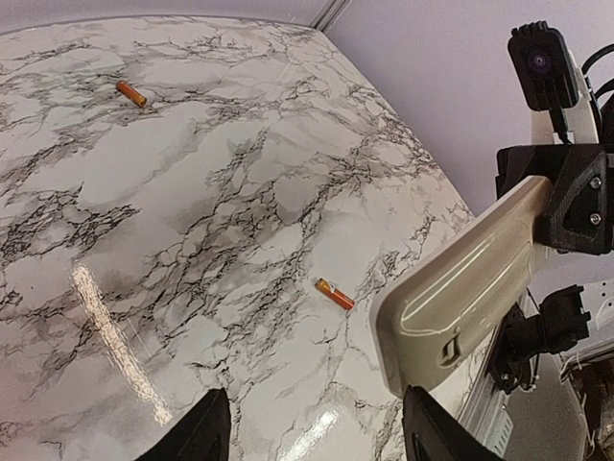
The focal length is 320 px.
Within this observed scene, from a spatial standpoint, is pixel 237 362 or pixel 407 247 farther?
pixel 407 247

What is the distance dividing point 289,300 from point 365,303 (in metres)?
0.09

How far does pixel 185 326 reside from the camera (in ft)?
0.75

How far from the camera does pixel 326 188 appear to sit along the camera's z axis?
38.9 centimetres

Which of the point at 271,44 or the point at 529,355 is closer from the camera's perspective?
the point at 529,355

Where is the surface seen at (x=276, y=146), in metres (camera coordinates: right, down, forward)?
(-0.043, -0.109, 0.377)

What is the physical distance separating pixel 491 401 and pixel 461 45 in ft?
2.10

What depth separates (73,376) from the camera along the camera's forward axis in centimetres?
16.4

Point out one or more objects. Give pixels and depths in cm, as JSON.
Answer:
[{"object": "plastic tray", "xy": [470, 279], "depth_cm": 10.1}]

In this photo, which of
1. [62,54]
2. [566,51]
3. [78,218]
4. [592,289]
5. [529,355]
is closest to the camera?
[566,51]

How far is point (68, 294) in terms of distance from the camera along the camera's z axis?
7.31 inches

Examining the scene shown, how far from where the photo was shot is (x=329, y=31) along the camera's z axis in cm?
69.1

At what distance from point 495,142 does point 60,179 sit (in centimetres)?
69.2

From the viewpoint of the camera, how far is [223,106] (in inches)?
14.22

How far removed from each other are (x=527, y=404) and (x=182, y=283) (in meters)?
0.57

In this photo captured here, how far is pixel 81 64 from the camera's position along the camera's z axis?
271 mm

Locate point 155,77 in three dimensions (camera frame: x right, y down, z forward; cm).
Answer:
(-18.7, -19.0, 32.4)

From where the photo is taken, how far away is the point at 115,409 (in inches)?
6.68
